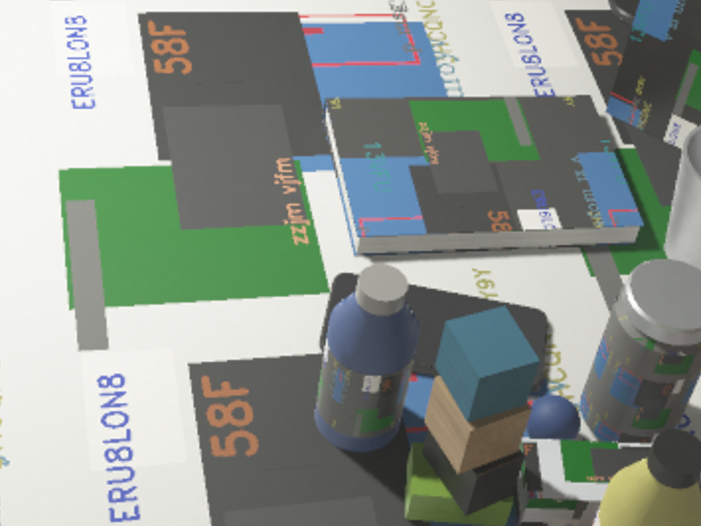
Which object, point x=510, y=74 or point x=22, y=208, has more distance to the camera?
point x=510, y=74
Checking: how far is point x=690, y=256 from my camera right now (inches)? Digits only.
42.7
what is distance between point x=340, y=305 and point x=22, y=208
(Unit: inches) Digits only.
11.2
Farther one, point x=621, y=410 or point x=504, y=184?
point x=504, y=184
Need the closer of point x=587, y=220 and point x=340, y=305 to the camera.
point x=340, y=305
